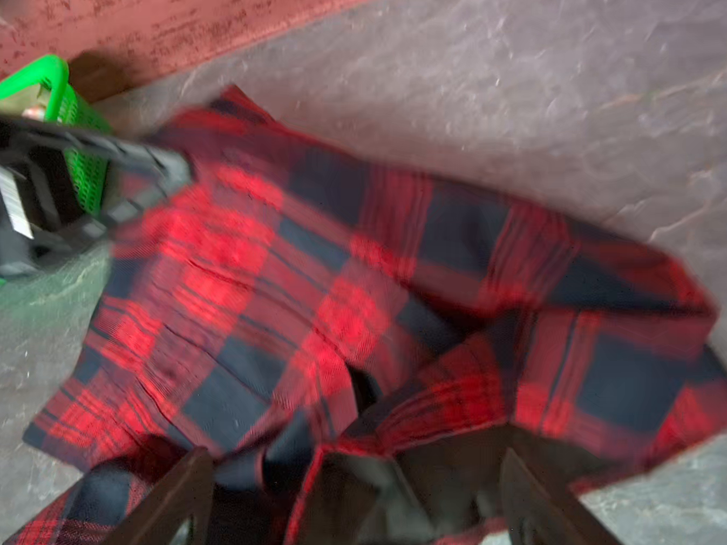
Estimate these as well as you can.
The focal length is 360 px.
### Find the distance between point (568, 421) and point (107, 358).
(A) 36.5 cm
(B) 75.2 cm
A

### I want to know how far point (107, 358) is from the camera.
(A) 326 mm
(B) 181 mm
A

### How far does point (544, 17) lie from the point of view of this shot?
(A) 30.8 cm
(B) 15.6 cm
A

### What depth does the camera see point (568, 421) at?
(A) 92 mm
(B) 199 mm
B

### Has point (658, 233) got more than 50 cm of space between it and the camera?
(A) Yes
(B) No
B

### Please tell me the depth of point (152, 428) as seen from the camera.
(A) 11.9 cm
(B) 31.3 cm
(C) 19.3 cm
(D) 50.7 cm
B

